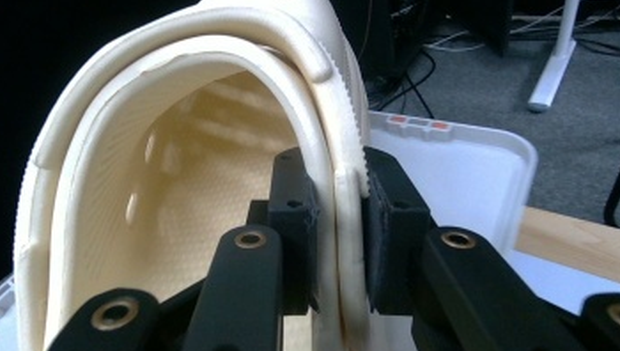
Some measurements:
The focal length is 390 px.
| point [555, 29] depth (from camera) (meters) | 1.71 |
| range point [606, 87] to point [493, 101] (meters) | 0.37 |
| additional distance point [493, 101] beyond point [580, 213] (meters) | 0.41 |
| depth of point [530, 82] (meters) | 1.52 |
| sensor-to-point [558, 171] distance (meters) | 1.20 |
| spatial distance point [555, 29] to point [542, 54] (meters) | 0.17 |
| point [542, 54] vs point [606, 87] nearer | point [606, 87] |
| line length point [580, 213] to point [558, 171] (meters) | 0.17 |
